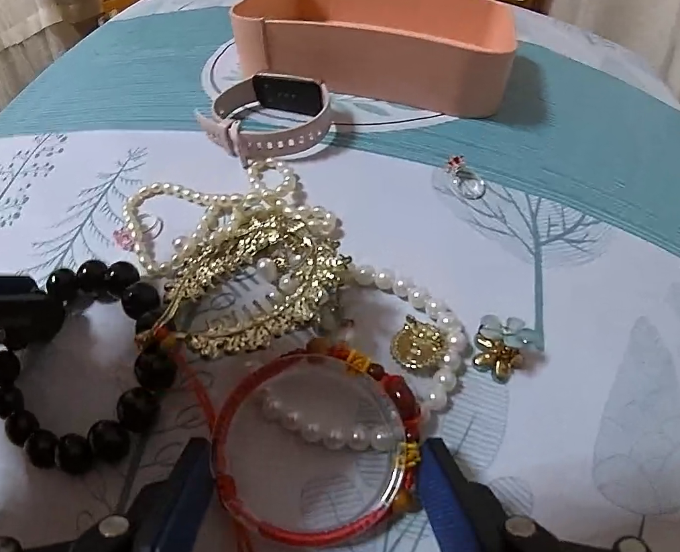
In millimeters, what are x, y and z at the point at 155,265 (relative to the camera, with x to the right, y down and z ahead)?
(-76, -6, 158)

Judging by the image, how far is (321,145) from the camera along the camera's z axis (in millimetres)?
202

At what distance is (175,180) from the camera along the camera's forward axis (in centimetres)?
19.0

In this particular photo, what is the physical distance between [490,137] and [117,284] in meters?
0.201

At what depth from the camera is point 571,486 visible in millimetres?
111

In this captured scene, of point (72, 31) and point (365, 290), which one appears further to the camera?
point (72, 31)

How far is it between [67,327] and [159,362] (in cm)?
5.8

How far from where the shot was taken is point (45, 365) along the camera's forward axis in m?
0.134

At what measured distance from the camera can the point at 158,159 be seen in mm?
201

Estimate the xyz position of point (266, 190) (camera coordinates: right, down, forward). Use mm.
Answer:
(-31, -38, 174)

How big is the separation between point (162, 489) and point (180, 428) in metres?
0.048

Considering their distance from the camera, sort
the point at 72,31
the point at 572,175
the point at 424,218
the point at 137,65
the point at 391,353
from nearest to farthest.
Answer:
the point at 391,353
the point at 424,218
the point at 572,175
the point at 137,65
the point at 72,31

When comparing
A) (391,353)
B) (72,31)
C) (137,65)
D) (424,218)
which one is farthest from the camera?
(72,31)

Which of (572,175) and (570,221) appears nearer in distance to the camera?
(570,221)

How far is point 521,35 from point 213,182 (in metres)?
0.325

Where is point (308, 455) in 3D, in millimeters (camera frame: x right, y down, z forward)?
(-9, 56, 119)

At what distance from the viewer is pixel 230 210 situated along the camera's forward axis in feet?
0.571

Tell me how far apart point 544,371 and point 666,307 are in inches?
3.43

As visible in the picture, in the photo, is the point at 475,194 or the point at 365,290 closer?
the point at 365,290

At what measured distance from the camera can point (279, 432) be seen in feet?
0.403

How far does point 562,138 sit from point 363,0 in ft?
0.624

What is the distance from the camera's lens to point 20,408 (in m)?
0.113

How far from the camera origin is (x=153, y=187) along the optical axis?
0.604 ft
